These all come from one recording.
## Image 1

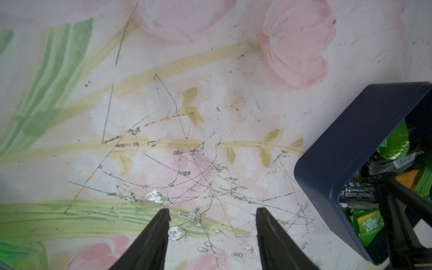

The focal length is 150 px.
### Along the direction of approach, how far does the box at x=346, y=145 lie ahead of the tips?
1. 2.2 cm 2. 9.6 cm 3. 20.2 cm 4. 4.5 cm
2.

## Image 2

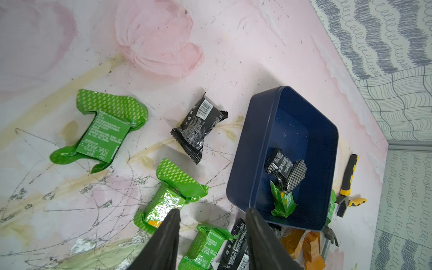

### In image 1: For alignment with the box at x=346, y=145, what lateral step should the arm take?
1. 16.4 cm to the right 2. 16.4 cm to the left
1.

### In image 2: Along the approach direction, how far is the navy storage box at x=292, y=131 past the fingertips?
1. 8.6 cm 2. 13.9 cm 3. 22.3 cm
3.

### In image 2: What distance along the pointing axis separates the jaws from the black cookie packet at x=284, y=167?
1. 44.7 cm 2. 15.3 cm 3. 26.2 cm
2.

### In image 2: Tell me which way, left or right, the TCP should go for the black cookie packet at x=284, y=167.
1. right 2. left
1.

